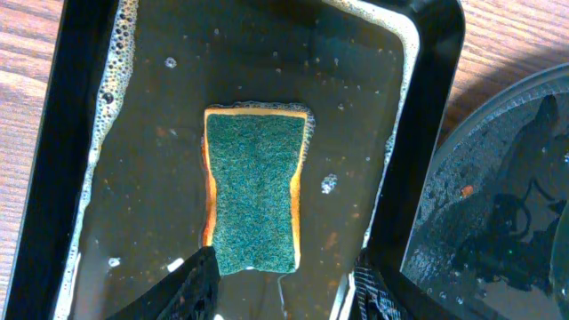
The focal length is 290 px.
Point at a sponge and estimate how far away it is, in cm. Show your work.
Pixel: (258, 134)
Opposite edges: (207, 186), (299, 191)
Size in pixels = sqrt((299 - 207)**2 + (191 - 186)**2) = 92 px
True size ~ 4.8 cm
Depth = focal length * true size / size in pixels = 290 * 4.8 / 92 = 15.1 cm
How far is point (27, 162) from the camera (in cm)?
15.7
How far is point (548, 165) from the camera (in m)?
0.215
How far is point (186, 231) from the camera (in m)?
0.171
